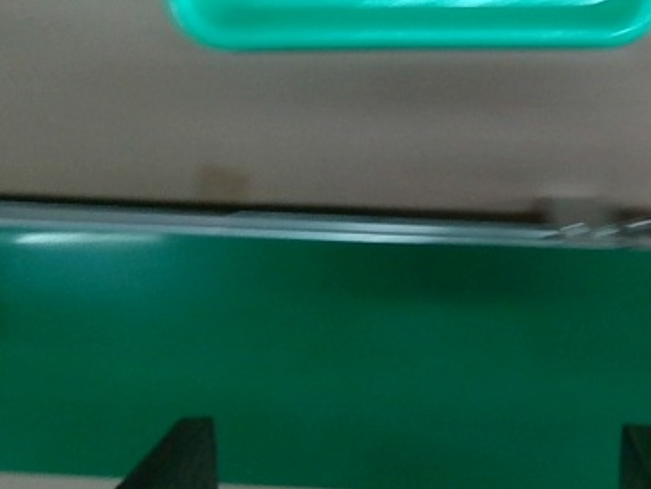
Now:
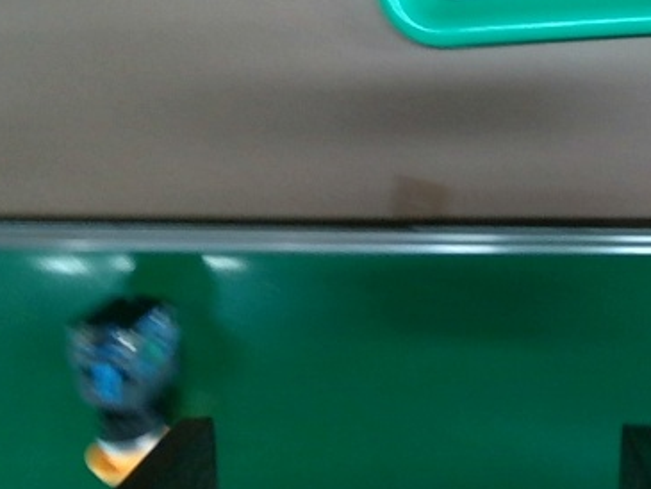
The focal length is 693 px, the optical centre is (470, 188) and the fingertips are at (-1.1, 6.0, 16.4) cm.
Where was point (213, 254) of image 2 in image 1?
out of view
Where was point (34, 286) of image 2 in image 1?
out of view
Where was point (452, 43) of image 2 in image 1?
[240, 47]
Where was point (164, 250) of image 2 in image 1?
out of view
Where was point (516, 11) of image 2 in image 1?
[299, 21]
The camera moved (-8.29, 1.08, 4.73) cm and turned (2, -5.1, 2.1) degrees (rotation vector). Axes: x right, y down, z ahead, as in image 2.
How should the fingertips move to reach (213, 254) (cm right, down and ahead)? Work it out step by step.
In image 1: out of view, so can't triangulate
Depth ~ 30.9 cm
Right of the camera = (x - centre x) * depth / focal length = (213 - 470) * 30.9 / 693 = -11.5 cm
Down from the camera = (y - centre y) * depth / focal length = (254 - 188) * 30.9 / 693 = 2.9 cm
From the fingertips = (right, down, depth) - fingertips = (-11.5, 2.9, 30.9) - (-1.1, 6.0, 16.4) = (-10.4, -3.1, 14.5) cm
Is that point where the fingertips would close? no
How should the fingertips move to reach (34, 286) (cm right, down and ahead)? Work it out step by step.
In image 1: out of view, so can't triangulate
Depth ~ 32.5 cm
Right of the camera ~ -20.7 cm
Down from the camera ~ 4.6 cm
From the fingertips = (right, down, depth) - fingertips = (-20.7, 4.6, 32.5) - (-1.1, 6.0, 16.4) = (-19.6, -1.4, 16.1) cm
Is that point where the fingertips would close? no
